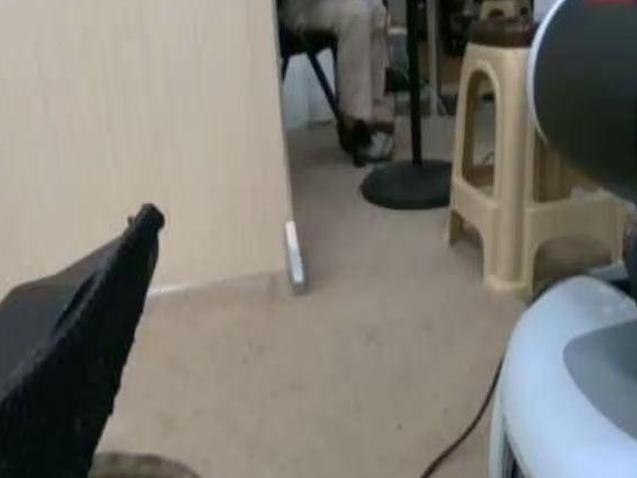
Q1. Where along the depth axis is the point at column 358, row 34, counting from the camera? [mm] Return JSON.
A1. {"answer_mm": 1975}

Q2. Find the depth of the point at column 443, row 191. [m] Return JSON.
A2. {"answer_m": 1.759}

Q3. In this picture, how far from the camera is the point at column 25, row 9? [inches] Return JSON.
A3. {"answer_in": 49.7}

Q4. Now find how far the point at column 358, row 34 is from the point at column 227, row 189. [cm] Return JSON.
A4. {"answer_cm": 82.9}

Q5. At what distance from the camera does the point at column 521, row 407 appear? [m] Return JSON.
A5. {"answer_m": 0.571}

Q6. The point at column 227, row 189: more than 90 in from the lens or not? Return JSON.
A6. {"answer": false}

